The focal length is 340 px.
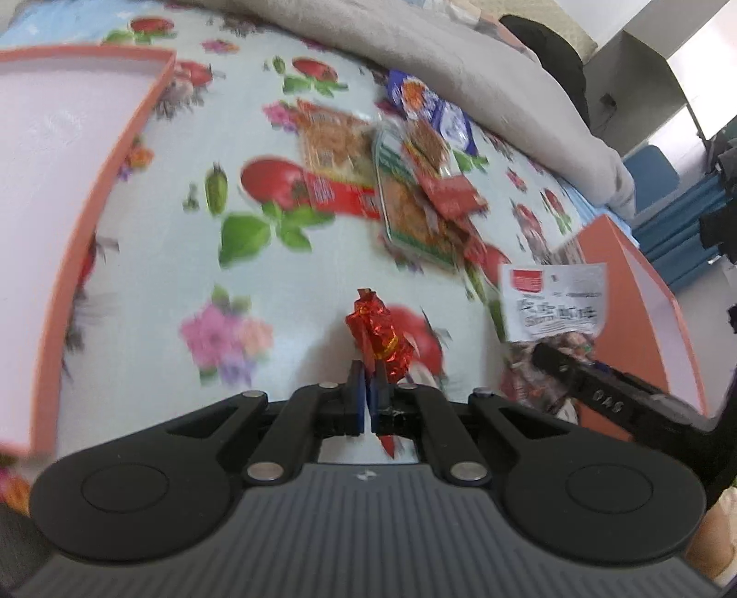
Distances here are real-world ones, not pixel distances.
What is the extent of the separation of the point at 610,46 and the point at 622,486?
2.447 meters

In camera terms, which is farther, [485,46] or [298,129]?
[485,46]

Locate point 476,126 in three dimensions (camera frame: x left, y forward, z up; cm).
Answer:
(-21.0, 59.1, 31.4)

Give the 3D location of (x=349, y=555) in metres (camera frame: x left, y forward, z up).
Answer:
(0.003, 0.039, -0.039)

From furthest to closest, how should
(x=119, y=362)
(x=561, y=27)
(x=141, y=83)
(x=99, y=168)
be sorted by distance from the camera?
(x=561, y=27)
(x=141, y=83)
(x=99, y=168)
(x=119, y=362)

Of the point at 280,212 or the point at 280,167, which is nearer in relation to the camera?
the point at 280,212

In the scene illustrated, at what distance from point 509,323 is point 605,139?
222.0 cm

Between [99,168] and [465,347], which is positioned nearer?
[99,168]

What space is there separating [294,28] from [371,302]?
1.636 feet

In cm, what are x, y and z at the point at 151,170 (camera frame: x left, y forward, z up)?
(16.4, 21.2, 8.9)

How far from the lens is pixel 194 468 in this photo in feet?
0.181

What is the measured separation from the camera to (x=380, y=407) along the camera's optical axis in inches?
4.01

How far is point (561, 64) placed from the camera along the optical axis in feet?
2.991

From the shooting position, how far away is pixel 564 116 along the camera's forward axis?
0.737 metres

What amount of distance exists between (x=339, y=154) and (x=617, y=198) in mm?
988

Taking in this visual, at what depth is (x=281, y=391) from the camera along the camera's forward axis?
0.631 ft

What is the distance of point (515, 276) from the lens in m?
0.320

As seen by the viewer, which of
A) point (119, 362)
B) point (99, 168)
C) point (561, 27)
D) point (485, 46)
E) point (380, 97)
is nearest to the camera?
point (119, 362)

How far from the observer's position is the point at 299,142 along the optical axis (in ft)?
1.015

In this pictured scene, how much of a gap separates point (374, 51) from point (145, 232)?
0.468 m

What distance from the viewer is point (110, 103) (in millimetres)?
210

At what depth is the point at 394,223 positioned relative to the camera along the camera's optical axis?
287 millimetres

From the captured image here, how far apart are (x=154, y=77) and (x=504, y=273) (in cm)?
40.7
